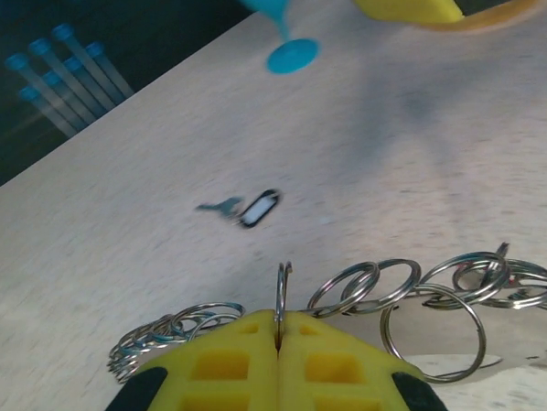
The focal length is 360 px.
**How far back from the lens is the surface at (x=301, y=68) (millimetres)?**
The camera is 453 millimetres from the surface at (x=301, y=68).

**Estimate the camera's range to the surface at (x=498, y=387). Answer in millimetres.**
Close to 203 millimetres.

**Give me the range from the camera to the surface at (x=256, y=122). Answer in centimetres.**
Looks like 42.1 centimetres.

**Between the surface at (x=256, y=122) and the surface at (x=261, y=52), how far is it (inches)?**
Roughly 6.0 inches.

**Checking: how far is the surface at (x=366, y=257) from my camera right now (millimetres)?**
The surface at (x=366, y=257) sits about 277 millimetres away.

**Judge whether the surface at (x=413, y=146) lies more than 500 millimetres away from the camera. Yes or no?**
No

